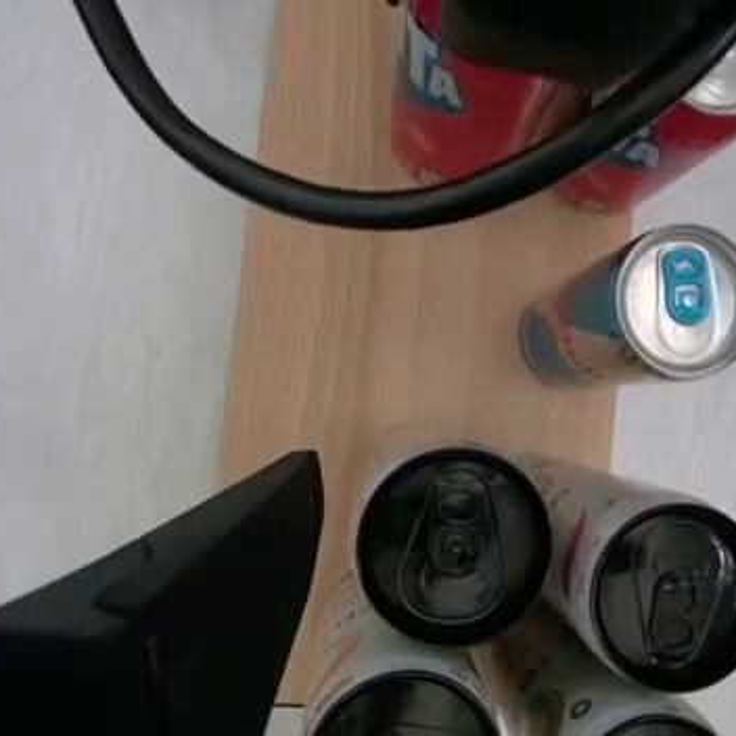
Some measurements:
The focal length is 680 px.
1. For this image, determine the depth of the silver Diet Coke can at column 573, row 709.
About 20.1 cm
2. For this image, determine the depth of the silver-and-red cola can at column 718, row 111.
About 23.7 cm
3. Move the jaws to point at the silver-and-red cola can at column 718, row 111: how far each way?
Right by 7.7 cm, up by 6.0 cm
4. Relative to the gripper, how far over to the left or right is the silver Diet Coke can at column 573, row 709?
Right by 2.1 cm
